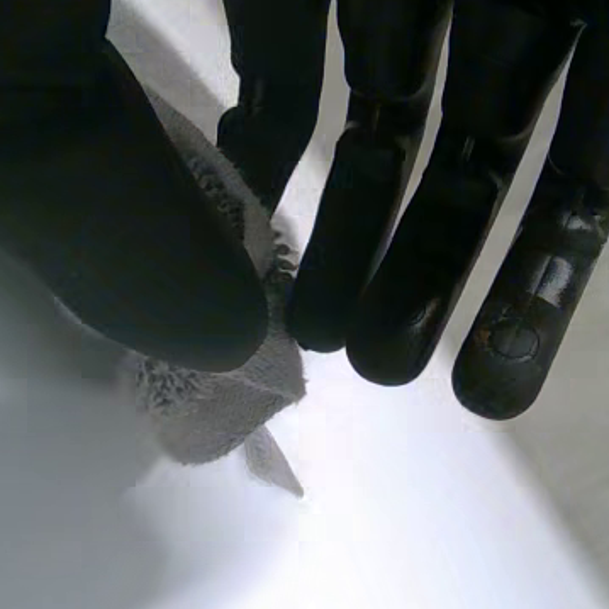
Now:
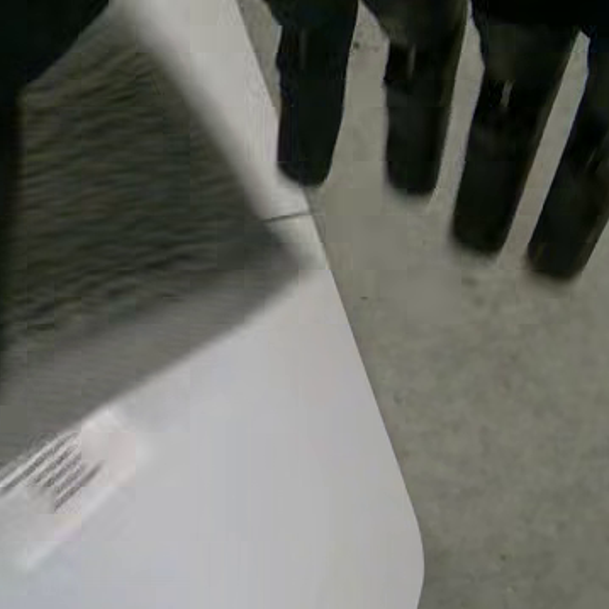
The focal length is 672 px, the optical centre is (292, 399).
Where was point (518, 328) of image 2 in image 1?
out of view
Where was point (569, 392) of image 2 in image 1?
out of view
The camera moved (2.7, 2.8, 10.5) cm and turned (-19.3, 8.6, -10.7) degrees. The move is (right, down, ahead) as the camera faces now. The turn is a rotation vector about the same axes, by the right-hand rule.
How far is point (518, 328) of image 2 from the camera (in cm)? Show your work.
Same point in image 1: out of view, so can't triangulate
Estimated depth ≈ 54.6 cm
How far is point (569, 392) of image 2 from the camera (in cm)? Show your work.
Same point in image 1: out of view, so can't triangulate
Estimated depth ≈ 55.1 cm
